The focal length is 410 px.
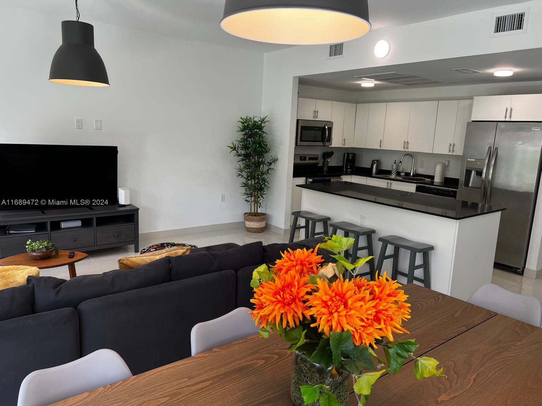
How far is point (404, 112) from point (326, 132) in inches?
52.9

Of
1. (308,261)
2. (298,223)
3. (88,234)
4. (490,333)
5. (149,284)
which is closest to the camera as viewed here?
(308,261)

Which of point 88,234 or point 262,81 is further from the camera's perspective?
point 262,81

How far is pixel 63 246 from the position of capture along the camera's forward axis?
182 inches

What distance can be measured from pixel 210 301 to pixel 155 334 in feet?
1.20

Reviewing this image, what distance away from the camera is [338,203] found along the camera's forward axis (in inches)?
188

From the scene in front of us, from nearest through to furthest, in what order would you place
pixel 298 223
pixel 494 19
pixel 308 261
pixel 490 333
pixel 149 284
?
1. pixel 308 261
2. pixel 490 333
3. pixel 149 284
4. pixel 494 19
5. pixel 298 223

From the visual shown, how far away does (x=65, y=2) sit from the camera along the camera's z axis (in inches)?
164

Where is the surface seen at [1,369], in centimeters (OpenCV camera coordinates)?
(-119, 74, 180)

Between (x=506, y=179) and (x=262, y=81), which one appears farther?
(x=262, y=81)

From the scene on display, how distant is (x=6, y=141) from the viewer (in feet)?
14.9

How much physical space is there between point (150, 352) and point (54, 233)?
2.90 m

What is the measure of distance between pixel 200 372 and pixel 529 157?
478cm

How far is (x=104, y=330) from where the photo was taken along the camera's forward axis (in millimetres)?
2092

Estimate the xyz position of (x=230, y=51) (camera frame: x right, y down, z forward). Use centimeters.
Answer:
(-60, -225, 604)

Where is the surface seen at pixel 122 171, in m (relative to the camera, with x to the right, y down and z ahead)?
(-1.94, -0.41, 5.33)

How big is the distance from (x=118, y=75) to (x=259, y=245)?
352cm

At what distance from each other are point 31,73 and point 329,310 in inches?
194

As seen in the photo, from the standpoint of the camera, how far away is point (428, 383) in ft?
4.21

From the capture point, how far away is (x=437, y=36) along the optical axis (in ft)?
13.2

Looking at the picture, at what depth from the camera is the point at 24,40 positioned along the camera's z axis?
448 cm

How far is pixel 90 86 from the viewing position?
4.19 meters

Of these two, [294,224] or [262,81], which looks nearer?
[294,224]
